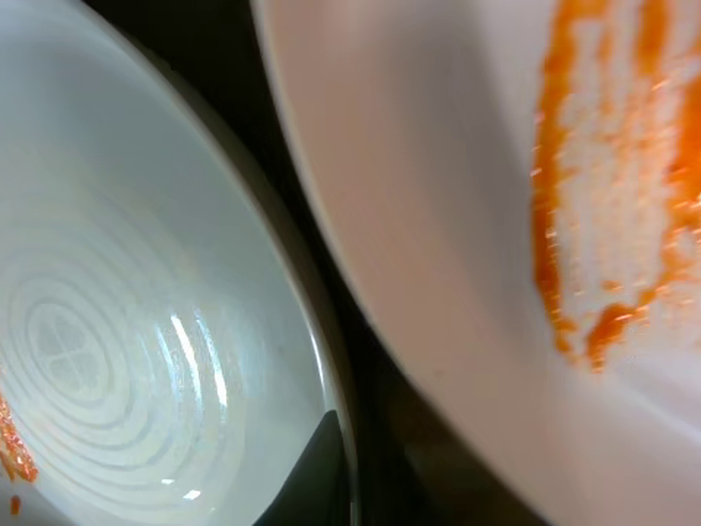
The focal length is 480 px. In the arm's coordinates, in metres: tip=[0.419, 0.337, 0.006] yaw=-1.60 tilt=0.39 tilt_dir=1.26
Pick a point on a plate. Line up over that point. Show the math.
Plate: at (668, 440)
Spot straight below the gripper: (361, 420)
Gap right in the picture ≈ 0.054 m
Gap up in the picture ≈ 0.009 m (measured parallel to the ground, though from here the point appears below the landing spot)
Picture right, in the arm's axes = (cos(yaw), sin(yaw)) = (cos(-1.60), sin(-1.60)) = (-0.029, -1.000)
Picture up, in the arm's axes = (-sin(yaw), cos(yaw)) = (1.000, -0.029)
Move = gap right × picture right + gap up × picture up = 0.054 × (-0.029, -1.000) + 0.009 × (1.000, -0.029) = (0.007, -0.054) m
Target = tip + move = (0.419, 0.337) + (0.007, -0.054) = (0.426, 0.283) m
Length of the move = √(0.007² + (-0.054)²) = 0.054 m
Lined up before the move (within 0.02 m)? 0.054 ≥ 0.02, so no
